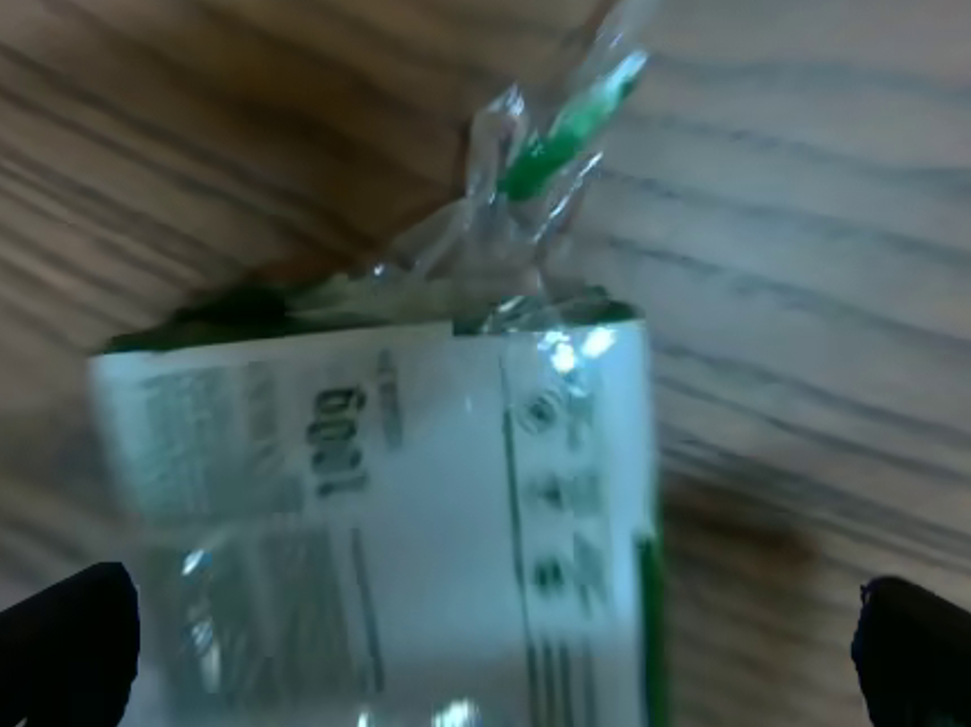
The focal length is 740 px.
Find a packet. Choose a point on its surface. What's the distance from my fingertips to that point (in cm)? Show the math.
Where the fingertips would meet: pixel (496, 602), depth ~ 9.5 cm
Packet: pixel (389, 500), depth ~ 7.4 cm
Ahead = object depth - fingertip depth = 7.4 - 9.5 = -2.1 cm
Right of the fingertips ~ -1.1 cm
Down from the fingertips ~ -1.8 cm
Total distance = sqrt(ahead**2 + right**2 + down**2) = sqrt((-2.1)**2 + (-1.1)**2 + (-1.8)**2) = 3.0 cm
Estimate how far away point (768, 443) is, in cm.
10.4
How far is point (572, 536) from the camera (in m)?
0.075
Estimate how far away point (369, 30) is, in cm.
9.4
